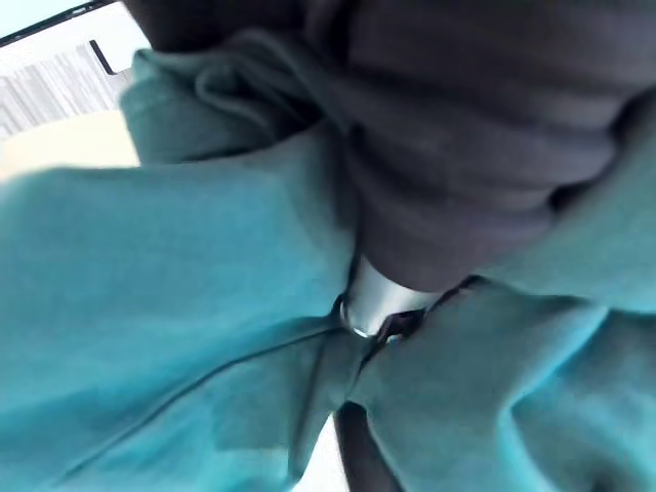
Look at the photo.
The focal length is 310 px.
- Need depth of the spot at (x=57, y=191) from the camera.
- Around 5.2 cm.
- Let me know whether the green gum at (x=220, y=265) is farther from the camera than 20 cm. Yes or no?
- I can't find the green gum in this picture.
